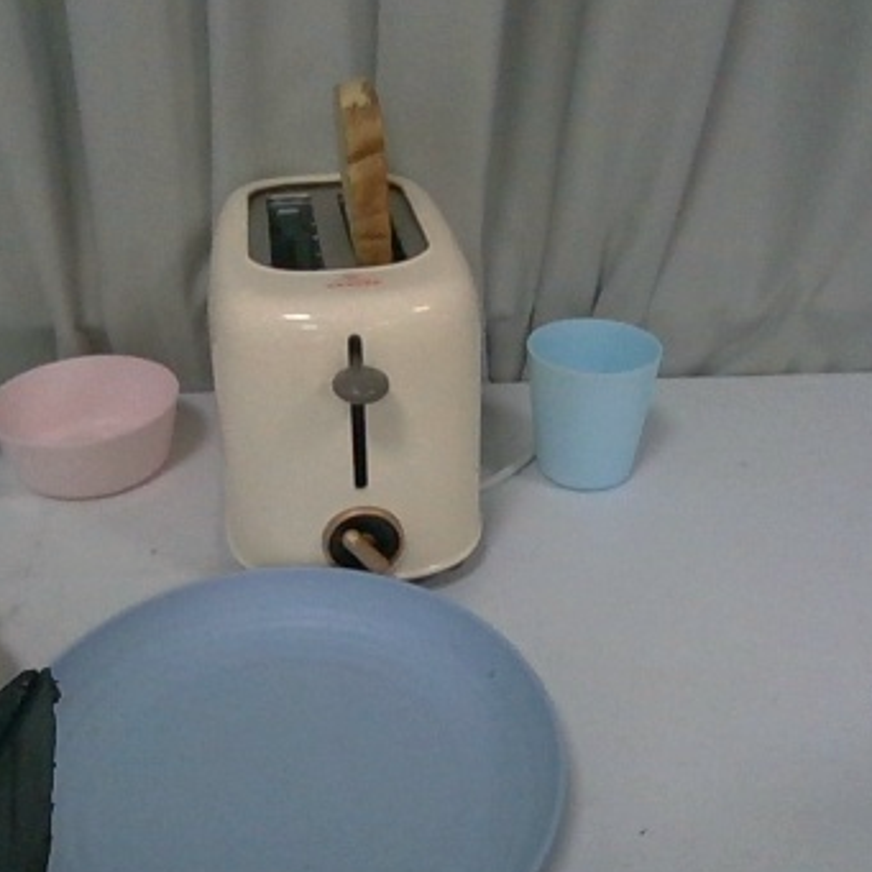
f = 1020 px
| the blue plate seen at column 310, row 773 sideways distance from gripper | 25 mm left |
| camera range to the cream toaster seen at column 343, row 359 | 450 mm |
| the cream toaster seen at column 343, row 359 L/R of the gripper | left |
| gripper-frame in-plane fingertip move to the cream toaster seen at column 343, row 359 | 11 mm left / 122 mm down |
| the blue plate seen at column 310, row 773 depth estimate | 424 mm |
